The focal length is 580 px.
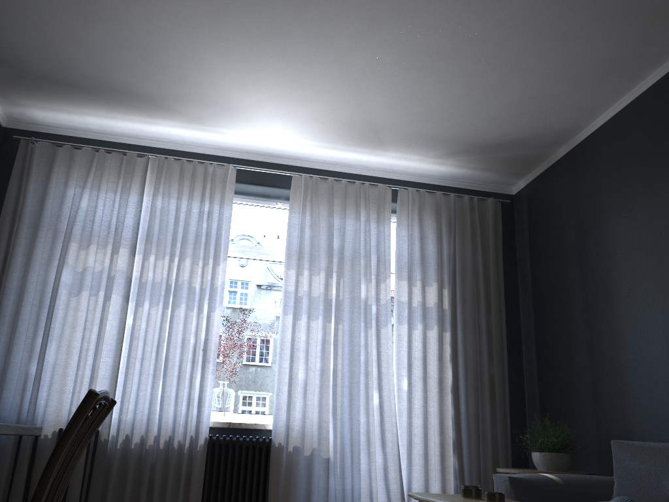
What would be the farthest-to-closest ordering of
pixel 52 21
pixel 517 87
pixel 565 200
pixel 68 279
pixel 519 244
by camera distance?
1. pixel 519 244
2. pixel 565 200
3. pixel 68 279
4. pixel 517 87
5. pixel 52 21

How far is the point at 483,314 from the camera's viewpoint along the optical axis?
4.61 meters

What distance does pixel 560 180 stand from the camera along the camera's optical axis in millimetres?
4560

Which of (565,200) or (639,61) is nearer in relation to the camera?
(639,61)

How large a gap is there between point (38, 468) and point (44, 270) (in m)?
1.31

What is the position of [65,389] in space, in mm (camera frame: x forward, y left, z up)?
(3895, 1812, -871)

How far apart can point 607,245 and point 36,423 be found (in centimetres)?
398

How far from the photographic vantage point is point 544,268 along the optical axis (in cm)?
465

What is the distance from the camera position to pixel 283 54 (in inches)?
141

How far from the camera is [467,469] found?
428cm

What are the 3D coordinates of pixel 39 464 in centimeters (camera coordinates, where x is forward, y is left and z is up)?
(370, 188, -130)

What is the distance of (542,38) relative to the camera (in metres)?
3.36

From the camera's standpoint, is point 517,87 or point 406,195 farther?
point 406,195

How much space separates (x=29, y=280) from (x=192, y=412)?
1472 millimetres

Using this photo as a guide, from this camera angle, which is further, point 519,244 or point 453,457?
point 519,244

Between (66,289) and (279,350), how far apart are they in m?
1.56

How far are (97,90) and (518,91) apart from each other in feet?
9.49

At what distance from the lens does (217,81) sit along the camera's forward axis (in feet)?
12.8

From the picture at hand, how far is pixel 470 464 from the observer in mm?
4298

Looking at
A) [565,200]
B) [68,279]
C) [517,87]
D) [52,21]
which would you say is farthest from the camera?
[565,200]

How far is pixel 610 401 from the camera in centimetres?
373

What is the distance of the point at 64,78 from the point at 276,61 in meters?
1.49

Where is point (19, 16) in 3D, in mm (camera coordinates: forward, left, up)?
(3360, 1829, 1412)
